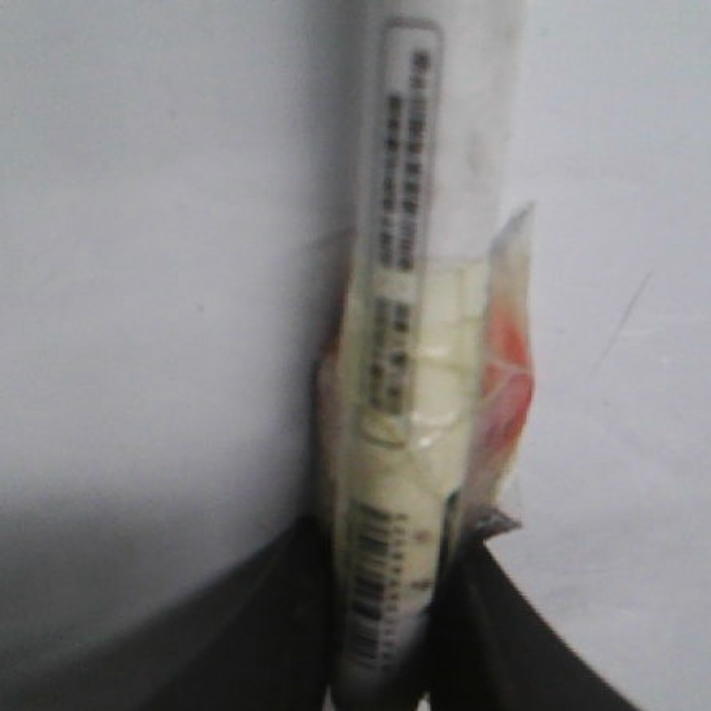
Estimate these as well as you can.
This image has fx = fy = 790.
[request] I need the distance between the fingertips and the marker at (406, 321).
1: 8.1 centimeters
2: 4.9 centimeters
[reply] 2: 4.9 centimeters
